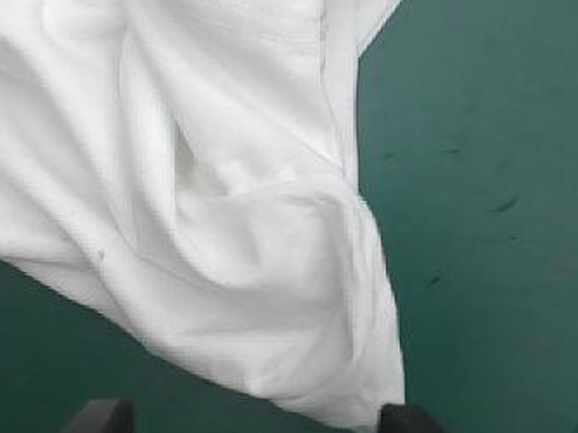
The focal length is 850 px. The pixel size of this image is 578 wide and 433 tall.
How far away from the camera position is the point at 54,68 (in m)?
0.274

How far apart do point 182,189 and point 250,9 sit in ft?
0.177

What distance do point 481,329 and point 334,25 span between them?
0.103 meters

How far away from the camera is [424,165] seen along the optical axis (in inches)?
10.51

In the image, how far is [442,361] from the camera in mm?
267

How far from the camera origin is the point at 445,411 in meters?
0.267

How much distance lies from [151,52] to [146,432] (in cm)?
12.1

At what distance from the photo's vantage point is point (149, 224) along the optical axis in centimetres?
24.4

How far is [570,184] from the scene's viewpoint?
0.861 ft

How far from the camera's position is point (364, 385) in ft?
0.775

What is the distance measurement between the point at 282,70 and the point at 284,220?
42 millimetres

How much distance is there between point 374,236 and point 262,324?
0.040 metres

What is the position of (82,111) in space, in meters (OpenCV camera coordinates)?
(-0.066, -0.033, 0.270)

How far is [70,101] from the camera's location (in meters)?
0.272

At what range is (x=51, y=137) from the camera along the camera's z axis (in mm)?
275

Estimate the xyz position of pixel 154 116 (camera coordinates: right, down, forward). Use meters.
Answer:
(-0.039, -0.029, 0.246)

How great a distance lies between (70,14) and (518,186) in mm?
151

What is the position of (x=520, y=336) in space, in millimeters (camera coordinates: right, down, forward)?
(70, 37, 264)
